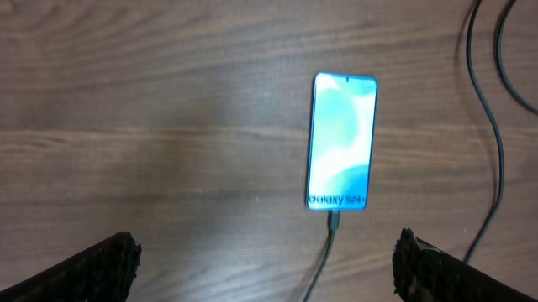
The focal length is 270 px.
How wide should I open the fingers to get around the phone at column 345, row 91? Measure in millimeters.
~74 mm

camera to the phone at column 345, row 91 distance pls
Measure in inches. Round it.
~12 in

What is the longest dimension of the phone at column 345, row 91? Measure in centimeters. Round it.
~16 cm

